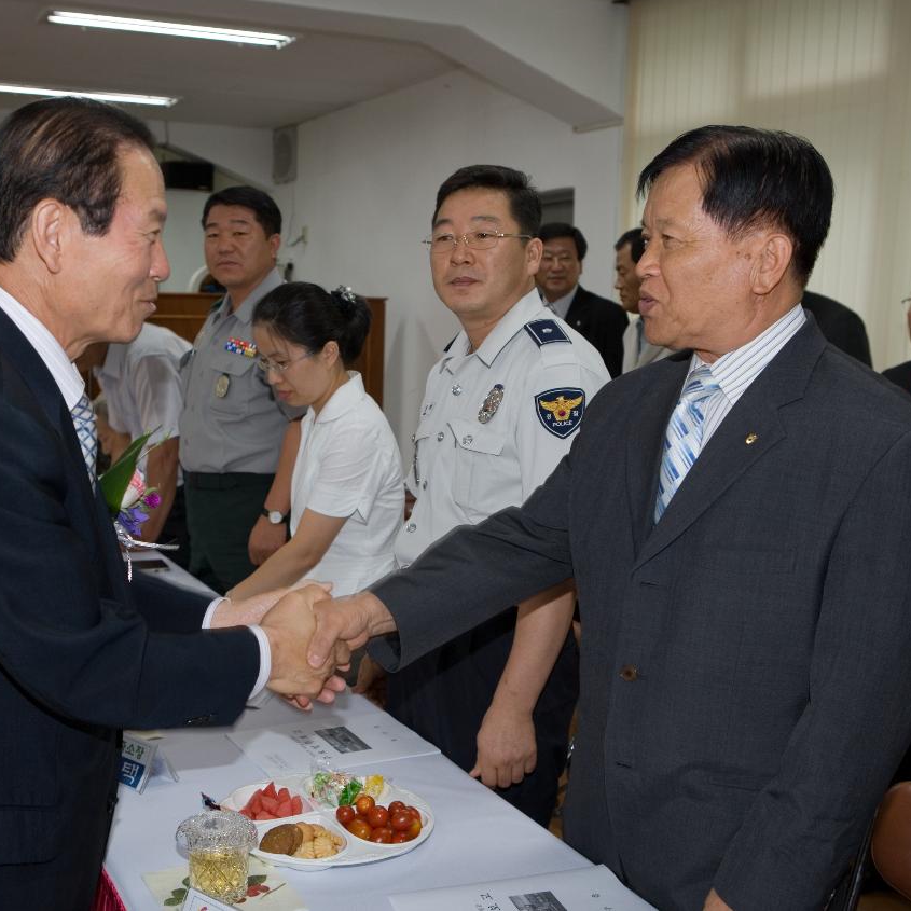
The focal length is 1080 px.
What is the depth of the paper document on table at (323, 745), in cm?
195.3
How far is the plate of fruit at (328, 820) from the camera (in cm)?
155.3
